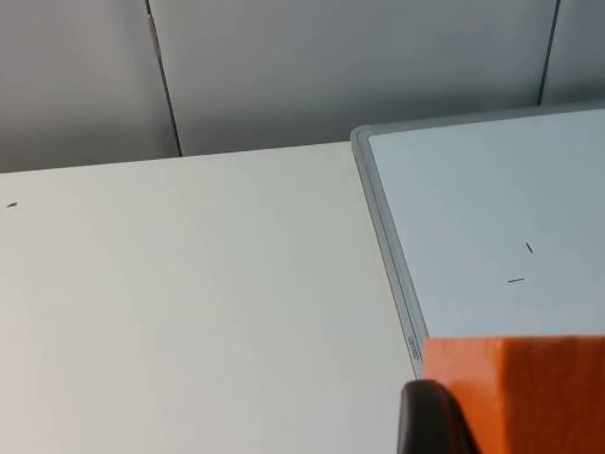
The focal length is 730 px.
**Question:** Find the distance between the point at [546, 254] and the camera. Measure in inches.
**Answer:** 24.5 in

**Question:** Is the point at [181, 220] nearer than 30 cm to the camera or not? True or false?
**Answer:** false

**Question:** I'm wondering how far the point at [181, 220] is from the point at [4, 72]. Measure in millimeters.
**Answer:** 246 mm

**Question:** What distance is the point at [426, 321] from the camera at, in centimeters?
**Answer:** 57.7 cm

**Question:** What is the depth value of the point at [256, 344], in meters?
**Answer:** 0.580 m

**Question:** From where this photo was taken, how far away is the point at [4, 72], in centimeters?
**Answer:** 75.9 cm

